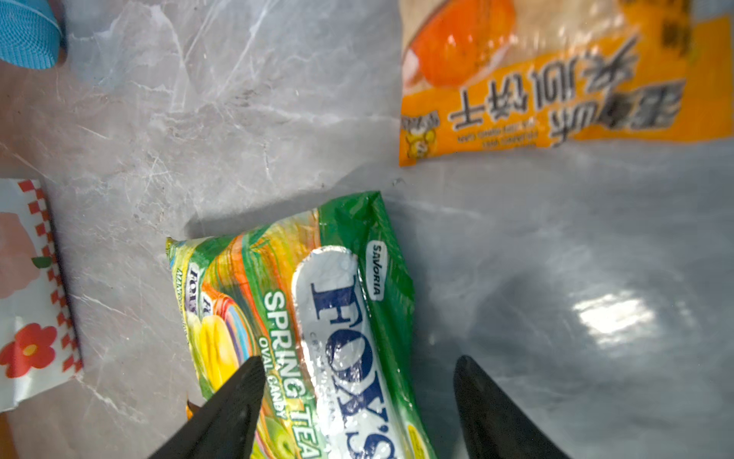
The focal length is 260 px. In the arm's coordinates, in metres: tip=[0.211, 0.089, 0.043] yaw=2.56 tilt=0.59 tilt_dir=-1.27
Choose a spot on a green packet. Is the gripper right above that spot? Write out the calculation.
Green packet: at (296, 292)
Going straight down, the gripper lands at: (358, 364)
Gap right in the image ≈ -0.026 m
Gap up in the image ≈ 0.023 m
Image right, in the arm's axes = (cos(yaw), sin(yaw)) = (cos(2.56), sin(2.56)) = (-0.836, 0.549)
Image up, in the arm's axes = (-sin(yaw), cos(yaw)) = (-0.549, -0.836)
Move = gap right * image right + gap up * image up = -0.026 * (-0.836, 0.549) + 0.023 * (-0.549, -0.836) = (0.009, -0.034) m
New position = tip + move = (0.211, 0.089) + (0.009, -0.034) = (0.220, 0.055) m
Length of the move = sqrt(0.009^2 + (-0.034)^2) = 0.035 m
Lined up (within 0.02 m)? 0.035 >= 0.02, so no
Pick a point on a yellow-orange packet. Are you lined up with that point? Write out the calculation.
Yellow-orange packet: at (521, 72)
Going straight down, the gripper lands at: (358, 364)
Gap right in the image ≈ 0.049 m
Gap up in the image ≈ 0.093 m
Image right, in the arm's axes = (cos(yaw), sin(yaw)) = (cos(2.56), sin(2.56)) = (-0.836, 0.549)
Image up, in the arm's axes = (-sin(yaw), cos(yaw)) = (-0.549, -0.836)
Move = gap right * image right + gap up * image up = 0.049 * (-0.836, 0.549) + 0.093 * (-0.549, -0.836) = (-0.092, -0.051) m
New position = tip + move = (0.211, 0.089) + (-0.092, -0.051) = (0.119, 0.038) m
Length of the move = sqrt((-0.092)^2 + (-0.051)^2) = 0.105 m
Lined up (within 0.02 m)? 0.105 >= 0.02, so no
